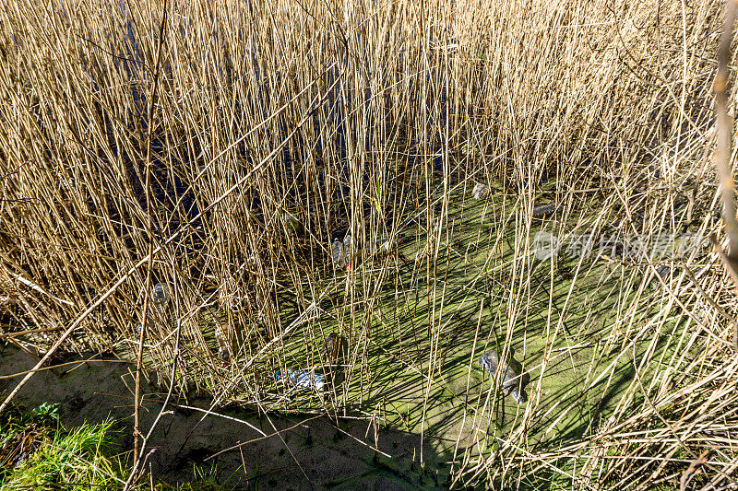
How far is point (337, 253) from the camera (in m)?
2.254
